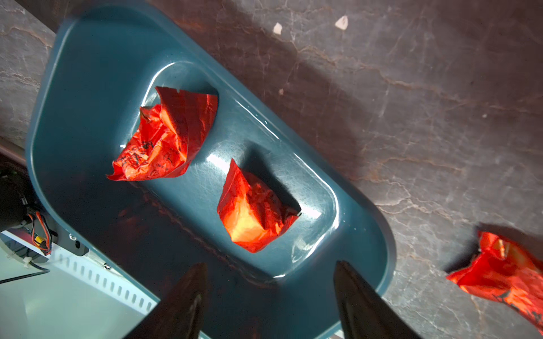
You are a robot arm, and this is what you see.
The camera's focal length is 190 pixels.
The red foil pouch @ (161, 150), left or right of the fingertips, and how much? 8.4 centimeters to the left.
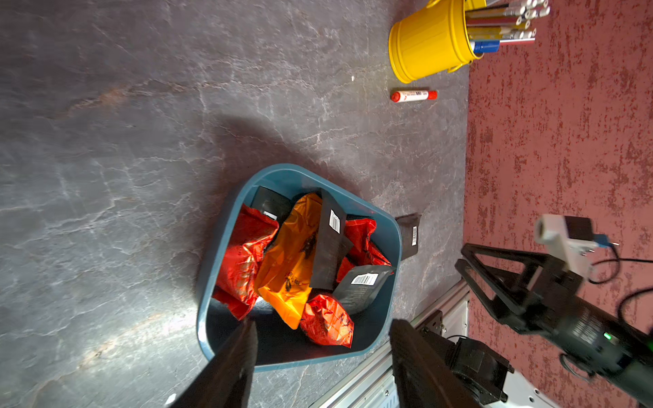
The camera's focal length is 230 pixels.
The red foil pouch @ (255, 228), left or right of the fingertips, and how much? 6.1 centimeters to the left.
